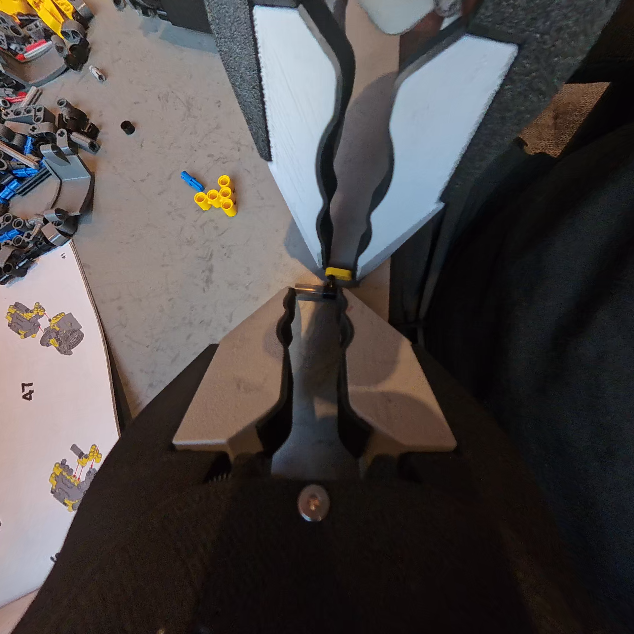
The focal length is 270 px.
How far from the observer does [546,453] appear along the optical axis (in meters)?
0.13

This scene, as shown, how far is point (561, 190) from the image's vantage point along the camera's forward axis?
16.0cm

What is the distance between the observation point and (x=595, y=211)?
0.425 feet

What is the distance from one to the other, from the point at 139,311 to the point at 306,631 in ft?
0.56

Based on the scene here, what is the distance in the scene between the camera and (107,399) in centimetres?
14.6

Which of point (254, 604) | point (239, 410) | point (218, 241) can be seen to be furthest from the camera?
point (218, 241)

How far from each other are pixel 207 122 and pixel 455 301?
0.711ft

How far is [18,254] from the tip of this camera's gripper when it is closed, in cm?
19.6

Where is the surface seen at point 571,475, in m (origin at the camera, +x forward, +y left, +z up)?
(0.125, -0.119, -0.075)

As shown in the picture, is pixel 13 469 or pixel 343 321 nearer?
pixel 343 321

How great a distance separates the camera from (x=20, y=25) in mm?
203

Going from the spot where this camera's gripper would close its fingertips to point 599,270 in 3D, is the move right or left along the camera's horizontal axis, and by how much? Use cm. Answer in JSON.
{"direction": "right", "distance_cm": 13.1}

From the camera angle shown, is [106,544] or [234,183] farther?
[234,183]

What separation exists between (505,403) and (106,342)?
0.24 meters

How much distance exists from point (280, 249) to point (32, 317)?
161mm

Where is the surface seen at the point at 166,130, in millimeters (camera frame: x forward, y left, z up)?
(183, 103, 128)

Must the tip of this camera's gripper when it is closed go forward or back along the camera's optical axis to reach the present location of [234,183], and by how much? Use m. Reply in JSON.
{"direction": "forward", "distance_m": 0.020}

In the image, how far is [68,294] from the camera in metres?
0.17

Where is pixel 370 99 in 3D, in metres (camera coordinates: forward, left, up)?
(0.174, -0.035, 0.142)

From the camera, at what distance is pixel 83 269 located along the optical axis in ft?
0.56

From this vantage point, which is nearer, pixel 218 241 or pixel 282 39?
pixel 282 39

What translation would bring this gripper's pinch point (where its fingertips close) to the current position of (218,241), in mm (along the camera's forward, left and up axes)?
(14, 61, 32)

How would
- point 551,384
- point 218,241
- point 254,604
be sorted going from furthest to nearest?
point 218,241, point 551,384, point 254,604

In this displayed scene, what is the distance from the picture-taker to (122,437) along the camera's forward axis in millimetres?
65

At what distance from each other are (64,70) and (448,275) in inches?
13.23

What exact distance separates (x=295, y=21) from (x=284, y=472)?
0.18 meters

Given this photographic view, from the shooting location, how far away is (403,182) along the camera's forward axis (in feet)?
0.30
